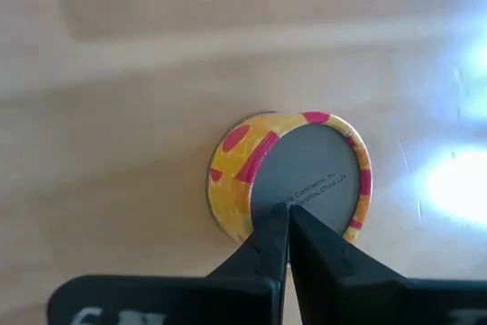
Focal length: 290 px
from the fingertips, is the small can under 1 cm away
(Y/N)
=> N
